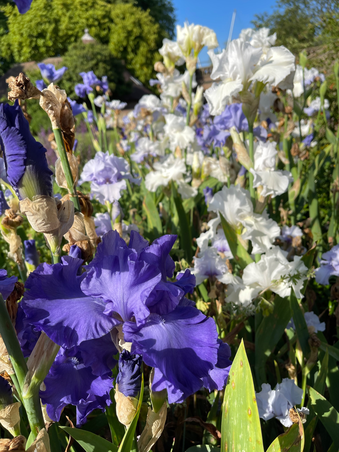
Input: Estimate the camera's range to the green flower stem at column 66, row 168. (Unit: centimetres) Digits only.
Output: 38.9
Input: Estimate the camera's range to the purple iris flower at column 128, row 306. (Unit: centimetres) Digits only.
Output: 30.3
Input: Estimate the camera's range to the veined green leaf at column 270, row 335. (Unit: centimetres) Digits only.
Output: 52.6
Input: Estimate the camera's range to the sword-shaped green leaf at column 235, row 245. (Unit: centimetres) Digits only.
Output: 59.9
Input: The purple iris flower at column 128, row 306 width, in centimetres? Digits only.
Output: 14.1
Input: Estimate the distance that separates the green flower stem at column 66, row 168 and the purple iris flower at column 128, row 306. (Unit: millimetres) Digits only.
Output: 148
